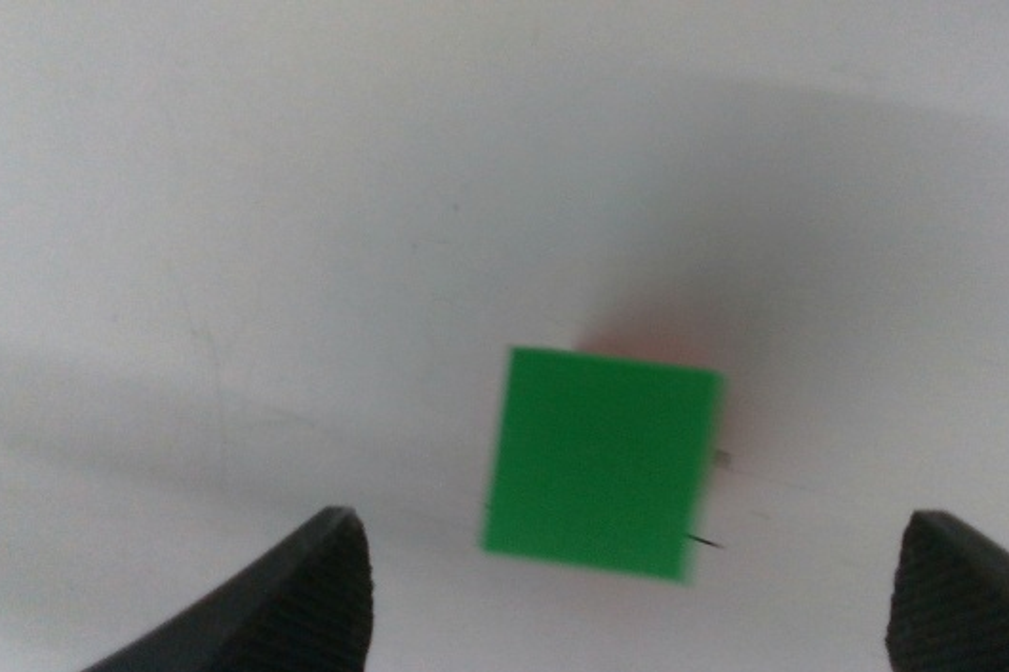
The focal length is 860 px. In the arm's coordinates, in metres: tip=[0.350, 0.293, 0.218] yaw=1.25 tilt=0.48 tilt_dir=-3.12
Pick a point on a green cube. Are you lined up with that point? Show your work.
Green cube: pixel (602, 457)
Spot straight below the gripper: (679, 508)
Error right in the image: about -0.019 m
Error up in the image: about 0.012 m
Image right, in the arm's axes = (cos(yaw), sin(yaw)) = (cos(1.25), sin(1.25)) = (0.315, 0.949)
Image up, in the arm's axes = (-sin(yaw), cos(yaw)) = (-0.949, 0.315)
Move = error right * image right + error up * image up = -0.019 * (0.315, 0.949) + 0.012 * (-0.949, 0.315) = (-0.017, -0.014) m
Goal = tip + move = (0.350, 0.293) + (-0.017, -0.014) = (0.333, 0.279) m
Length of the move = sqrt((-0.017)^2 + (-0.014)^2) = 0.022 m
Lined up (within 0.02 m)? 0.022 >= 0.02, so no
